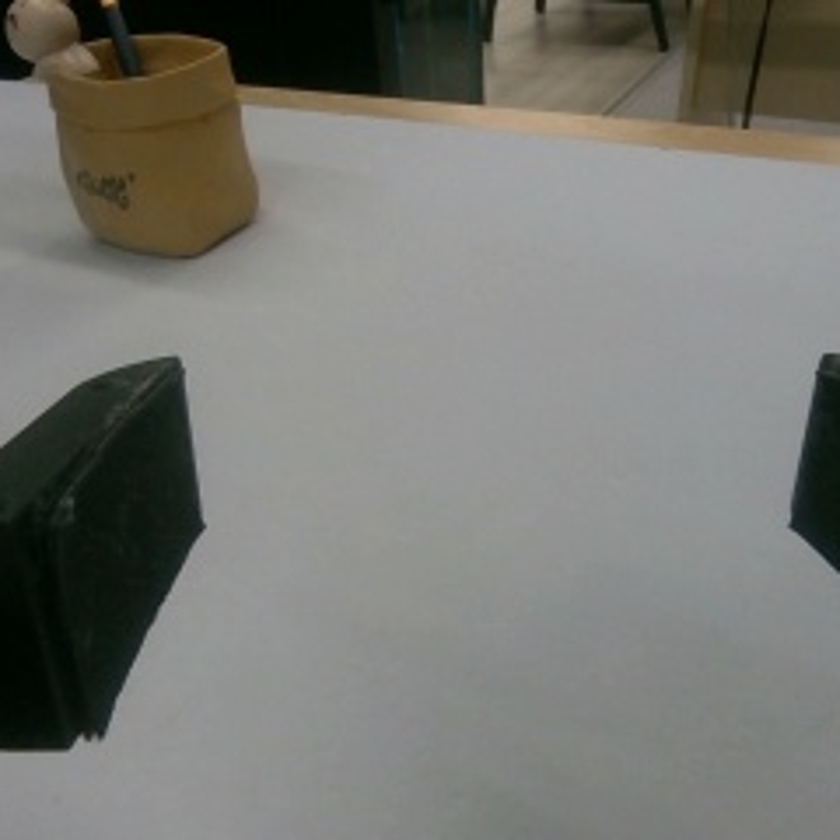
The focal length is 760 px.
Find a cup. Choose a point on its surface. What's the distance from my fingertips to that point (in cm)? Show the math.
Where the fingertips would meet: pixel (503, 464), depth ≈ 11.2 cm
Cup: pixel (155, 148), depth ≈ 30.7 cm
Ahead = object depth - fingertip depth = 30.7 - 11.2 = 19.5 cm
Right of the fingertips ≈ -12.5 cm
Down from the fingertips ≈ -11.6 cm
Straight-line distance = √(ahead² + right² + down²) = √(19.5² + (-12.5)² + (-11.6)²) = 25.9 cm
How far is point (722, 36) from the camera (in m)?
1.413
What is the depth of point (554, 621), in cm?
17.8
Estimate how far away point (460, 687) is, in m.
0.167
